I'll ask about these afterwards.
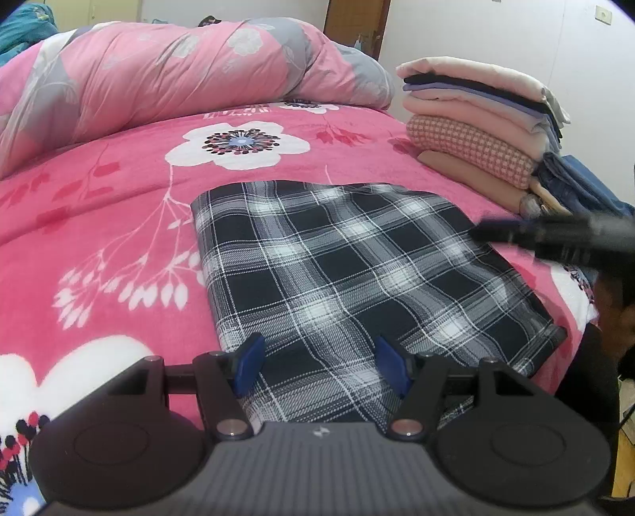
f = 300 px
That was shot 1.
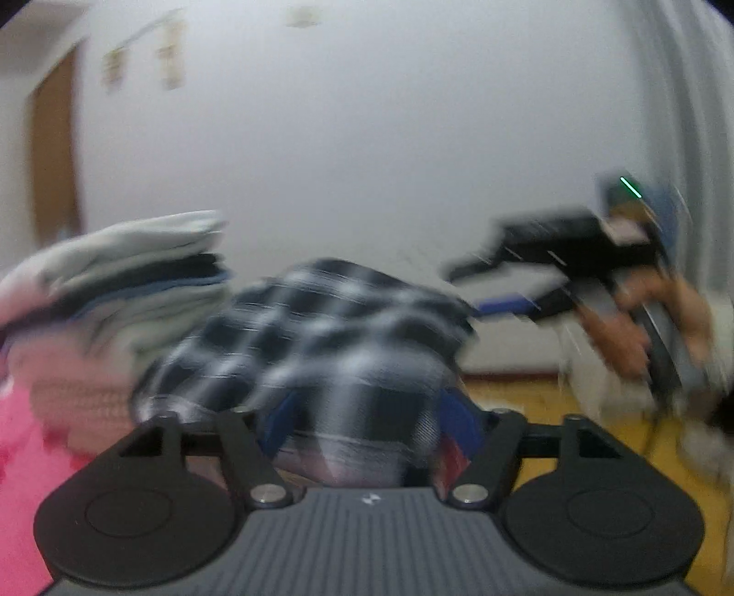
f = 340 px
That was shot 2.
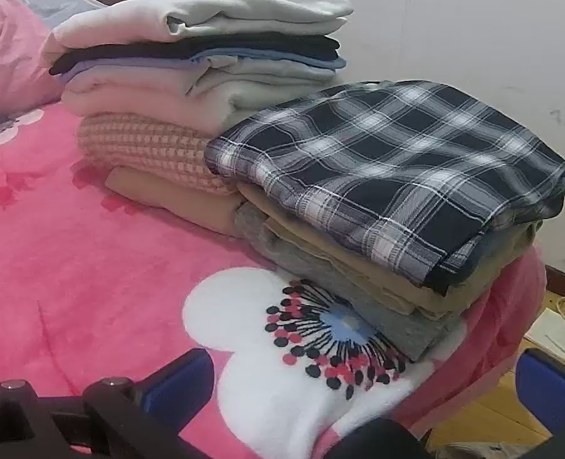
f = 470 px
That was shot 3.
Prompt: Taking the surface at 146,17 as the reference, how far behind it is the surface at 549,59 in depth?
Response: 64.4 cm.

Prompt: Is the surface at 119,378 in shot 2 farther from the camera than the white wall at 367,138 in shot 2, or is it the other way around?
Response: The white wall at 367,138 in shot 2 is the farther one.

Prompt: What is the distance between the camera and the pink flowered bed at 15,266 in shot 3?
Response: Its depth is about 42.6 cm.

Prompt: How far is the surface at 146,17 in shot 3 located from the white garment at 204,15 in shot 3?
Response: It's about 4.9 cm.

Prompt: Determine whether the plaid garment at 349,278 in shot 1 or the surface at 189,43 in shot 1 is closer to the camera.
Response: Should be the plaid garment at 349,278 in shot 1.

